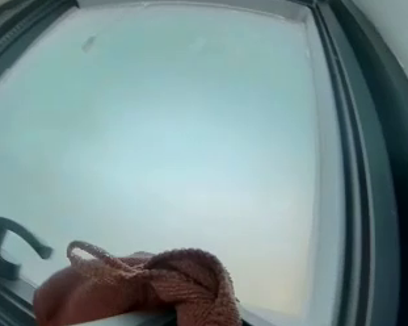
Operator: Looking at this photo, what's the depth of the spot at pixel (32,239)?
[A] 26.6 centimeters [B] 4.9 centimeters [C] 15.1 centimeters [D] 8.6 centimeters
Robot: C
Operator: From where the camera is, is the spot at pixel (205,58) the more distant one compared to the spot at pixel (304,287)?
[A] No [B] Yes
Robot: B
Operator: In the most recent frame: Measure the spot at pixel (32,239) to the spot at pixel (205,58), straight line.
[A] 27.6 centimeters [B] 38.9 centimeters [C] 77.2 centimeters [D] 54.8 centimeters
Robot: B
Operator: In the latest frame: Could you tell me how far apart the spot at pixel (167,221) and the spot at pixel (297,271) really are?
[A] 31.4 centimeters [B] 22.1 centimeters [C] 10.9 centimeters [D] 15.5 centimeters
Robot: D
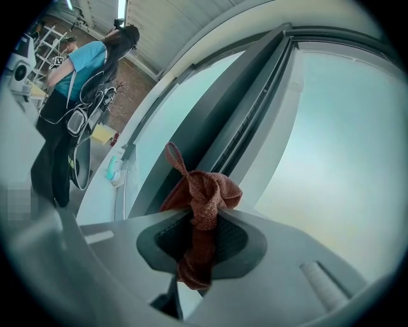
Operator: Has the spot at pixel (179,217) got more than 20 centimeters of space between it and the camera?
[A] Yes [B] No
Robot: B
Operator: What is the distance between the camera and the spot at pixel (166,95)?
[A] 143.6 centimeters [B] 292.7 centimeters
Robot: A
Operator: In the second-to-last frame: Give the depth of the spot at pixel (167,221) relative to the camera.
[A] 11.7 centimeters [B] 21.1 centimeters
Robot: B
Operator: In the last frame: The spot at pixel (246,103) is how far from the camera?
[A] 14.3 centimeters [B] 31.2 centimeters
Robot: A
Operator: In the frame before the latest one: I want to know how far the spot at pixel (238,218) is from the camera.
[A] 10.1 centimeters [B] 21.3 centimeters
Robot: B
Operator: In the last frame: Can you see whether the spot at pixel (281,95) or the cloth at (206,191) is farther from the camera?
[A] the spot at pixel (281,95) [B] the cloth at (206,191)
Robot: A
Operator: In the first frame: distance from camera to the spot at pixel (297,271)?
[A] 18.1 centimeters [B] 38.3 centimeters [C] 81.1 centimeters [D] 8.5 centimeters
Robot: A
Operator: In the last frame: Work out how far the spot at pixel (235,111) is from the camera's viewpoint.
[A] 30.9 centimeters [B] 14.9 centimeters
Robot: B
